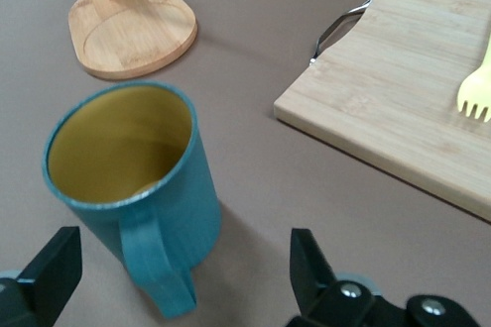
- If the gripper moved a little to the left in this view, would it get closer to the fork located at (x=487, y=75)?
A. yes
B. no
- B. no
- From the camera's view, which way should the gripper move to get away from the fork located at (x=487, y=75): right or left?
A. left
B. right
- A. left
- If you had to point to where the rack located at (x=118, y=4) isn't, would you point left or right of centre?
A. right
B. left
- A. right
